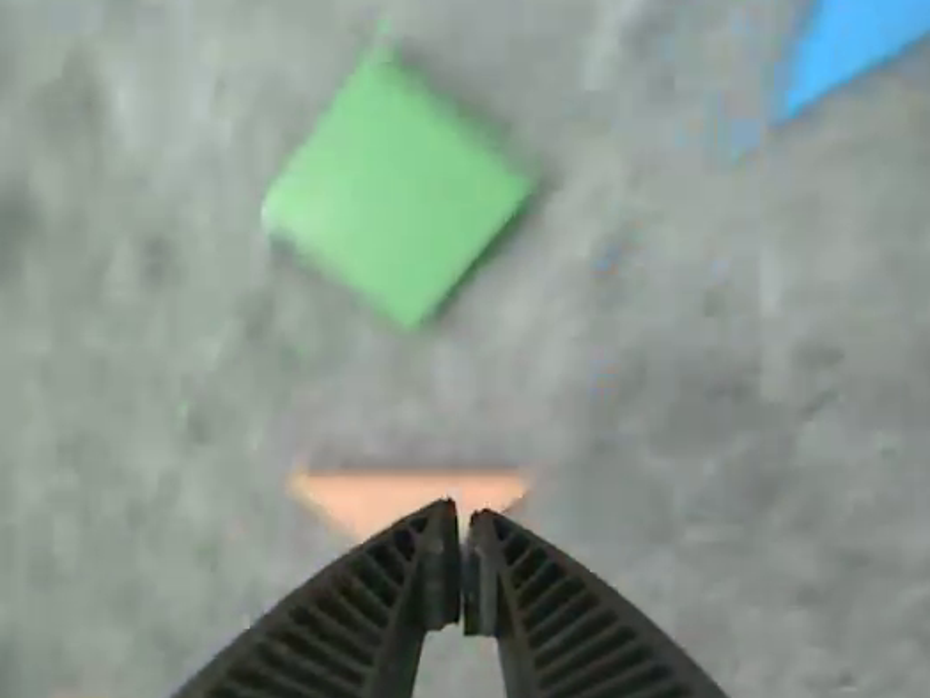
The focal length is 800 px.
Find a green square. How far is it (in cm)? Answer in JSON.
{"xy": [401, 190], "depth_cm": 13.8}
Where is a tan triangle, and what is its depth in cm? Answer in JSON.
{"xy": [360, 504], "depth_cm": 16.3}
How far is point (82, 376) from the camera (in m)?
0.155
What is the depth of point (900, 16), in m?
0.138
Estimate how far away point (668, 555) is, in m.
0.178
